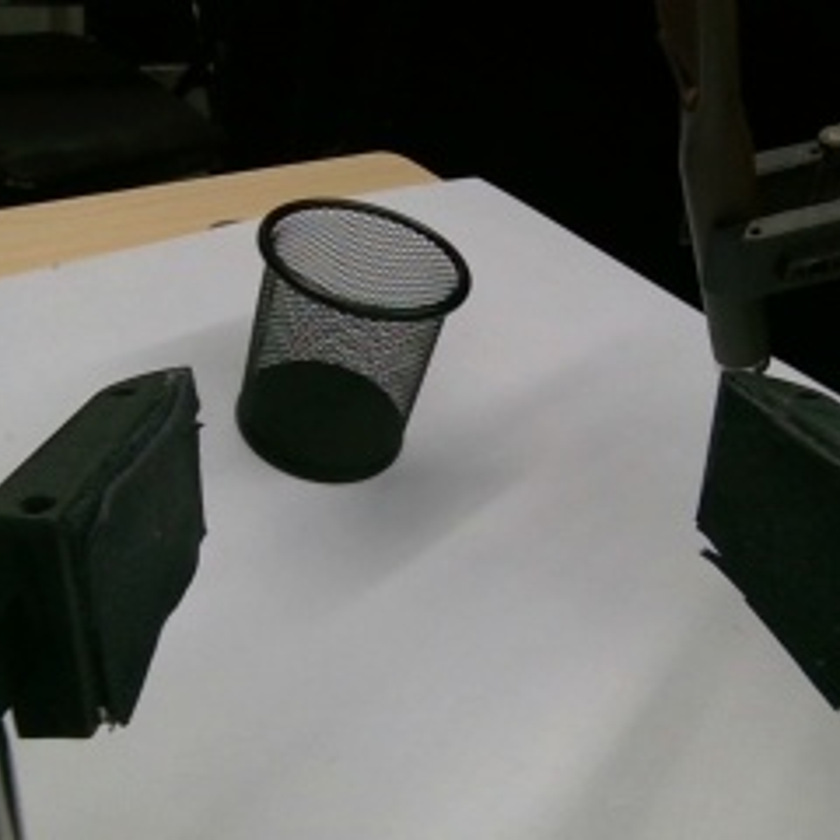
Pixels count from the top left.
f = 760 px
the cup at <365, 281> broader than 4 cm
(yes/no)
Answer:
yes
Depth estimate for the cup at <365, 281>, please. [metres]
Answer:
0.364 m
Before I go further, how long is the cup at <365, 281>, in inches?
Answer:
5.0 in
